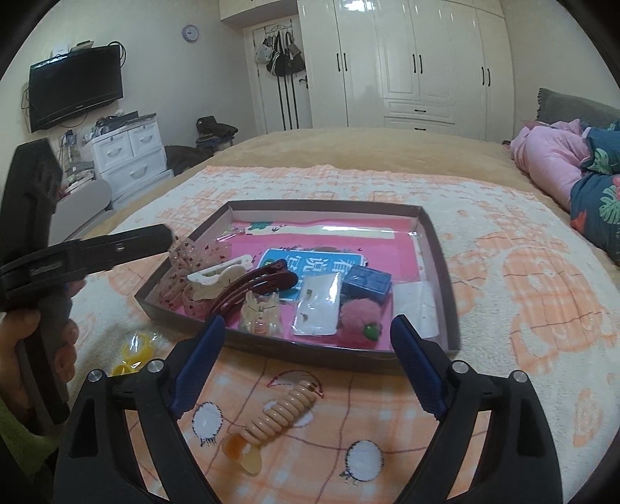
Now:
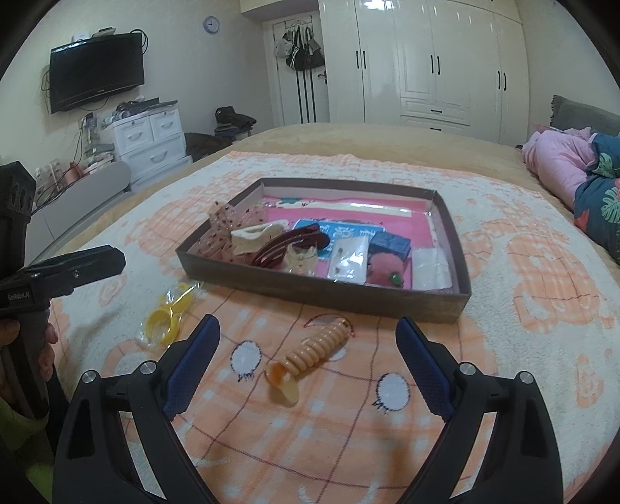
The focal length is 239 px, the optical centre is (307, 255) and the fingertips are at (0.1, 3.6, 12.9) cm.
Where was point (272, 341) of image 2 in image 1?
[234, 404]
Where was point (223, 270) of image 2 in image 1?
[182, 319]
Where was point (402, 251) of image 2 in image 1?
[381, 291]
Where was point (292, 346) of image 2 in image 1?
[254, 410]
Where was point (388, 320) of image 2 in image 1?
[362, 377]
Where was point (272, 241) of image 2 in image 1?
[232, 285]
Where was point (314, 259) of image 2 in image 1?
[276, 309]
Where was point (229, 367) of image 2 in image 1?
[191, 430]
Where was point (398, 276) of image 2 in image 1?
[374, 327]
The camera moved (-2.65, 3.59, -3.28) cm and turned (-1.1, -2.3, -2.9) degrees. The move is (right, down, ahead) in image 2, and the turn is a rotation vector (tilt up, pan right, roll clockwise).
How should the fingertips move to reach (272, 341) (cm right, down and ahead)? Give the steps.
In image 1: (234, 404)
Lens distortion: too large to triangulate
Estimated depth ≈ 18.6 cm
Right of the camera ≈ -2.9 cm
Down from the camera ≈ 7.1 cm
From the fingertips = (right, down, depth) − fingertips = (-2.9, 7.1, 18.6) − (0.1, 3.6, 12.9) = (-3.0, 3.5, 5.7) cm
Is that point where the fingertips would close? no
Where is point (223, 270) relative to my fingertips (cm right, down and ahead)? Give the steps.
In image 1: (182, 319)
Lens distortion: too large to triangulate
Estimated depth ≈ 22.9 cm
Right of the camera ≈ -8.5 cm
Down from the camera ≈ 1.6 cm
From the fingertips = (right, down, depth) − fingertips = (-8.5, 1.6, 22.9) − (0.1, 3.6, 12.9) = (-8.6, -2.0, 10.0) cm
Is that point where the fingertips would close? no
